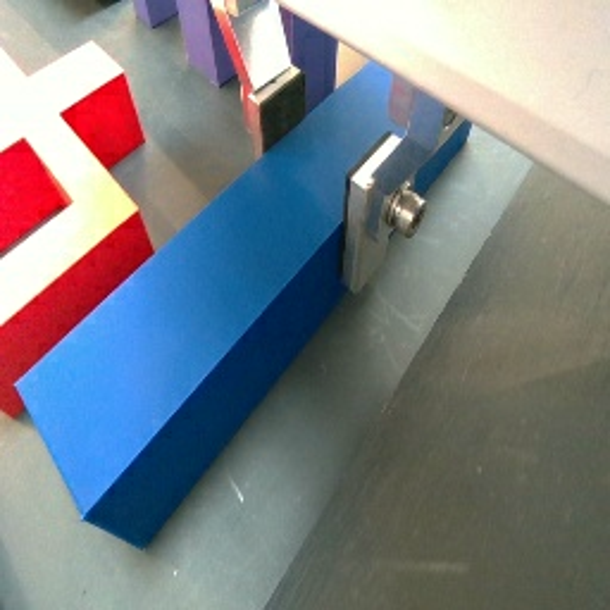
I need the actual distance from the surface at column 313, row 513 to the surface at column 330, row 551, not the on-screen one. Roughly is fine.
Answer:
2 cm
Distance between the surface at column 523, row 527 and the surface at column 282, row 146 please
A) 2 cm B) 11 cm C) 5 cm
Answer:
B
is the camera less than 5.4 cm away from the surface at column 313, row 513
A) No B) Yes
Answer:
A
ok so the surface at column 270, row 139 and the surface at column 589, row 318, which one is further away from the camera in this shot
A) the surface at column 270, row 139 B) the surface at column 589, row 318
Answer:
A
distance camera the surface at column 270, row 396
A) 13 cm B) 22 cm C) 5 cm D) 8 cm
Answer:
A
Is the surface at column 282, row 146 set back farther from the camera than the surface at column 330, row 551?
A) Yes B) No
Answer:
A
How far into the scene is the surface at column 523, row 527, counting from the camera?
A) 7 cm B) 4 cm
Answer:
A
In the actual world, the surface at column 270, row 139 is how far from the surface at column 270, row 396?
A) 7 cm B) 10 cm C) 14 cm
Answer:
A
